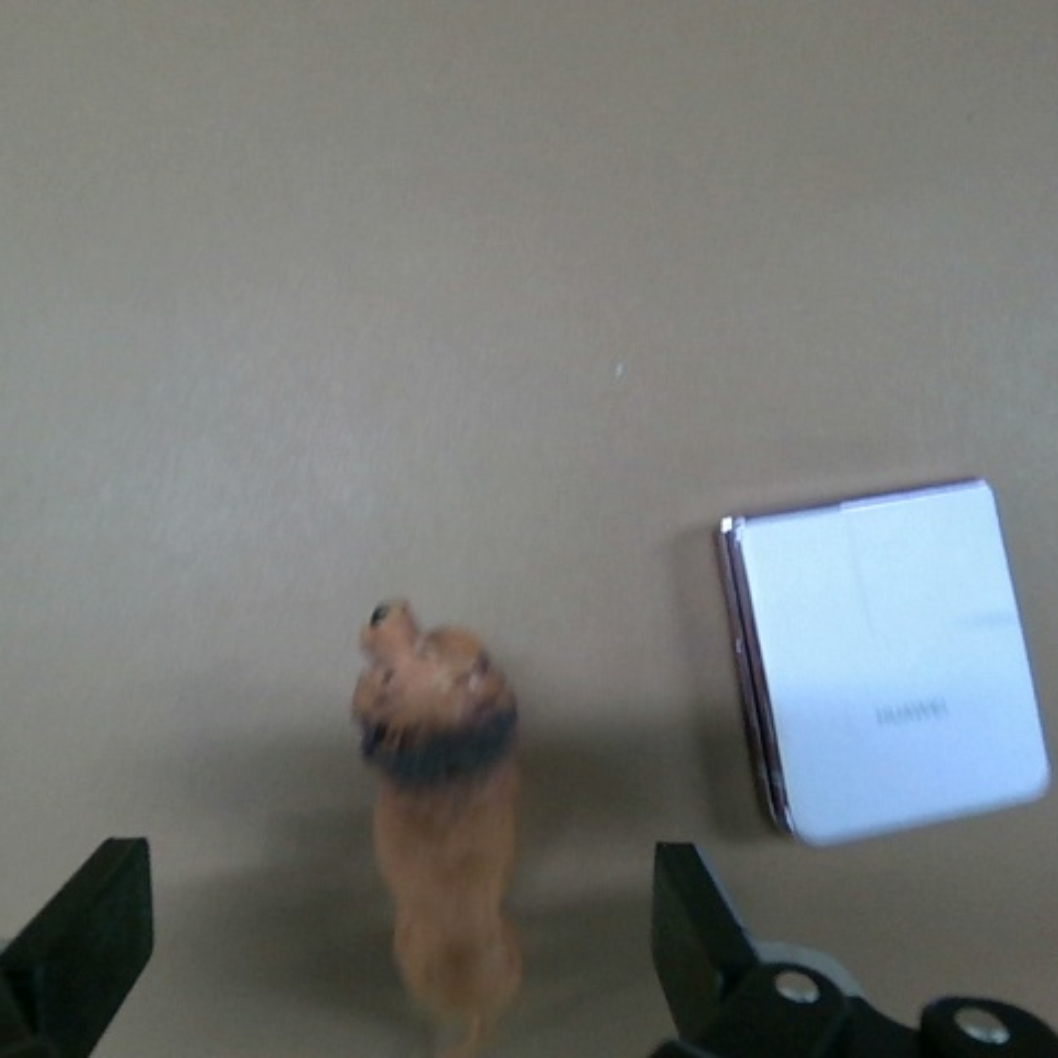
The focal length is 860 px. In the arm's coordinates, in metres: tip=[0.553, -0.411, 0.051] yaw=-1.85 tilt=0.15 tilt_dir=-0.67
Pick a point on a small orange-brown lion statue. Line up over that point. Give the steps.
Small orange-brown lion statue: pixel (444, 847)
Going straight down, the gripper lands at: (405, 851)
Gap right in the image ≈ 0.008 m
Gap up in the image ≈ 0.001 m
Image right, in the arm's axes = (cos(yaw), sin(yaw)) = (cos(-1.85), sin(-1.85)) = (-0.276, -0.961)
Image up, in the arm's axes = (-sin(yaw), cos(yaw)) = (0.961, -0.276)
Move = gap right · image right + gap up · image up = 0.008 · (-0.276, -0.961) + 0.001 · (0.961, -0.276) = (-0.001, -0.008) m
New position = tip + move = (0.553, -0.411) + (-0.001, -0.008) = (0.552, -0.419) m
Distance to move = √((-0.001)² + (-0.008)²) = 0.008 m
Lined up before the move (within 0.02 m)? 0.008 < 0.02, so yes
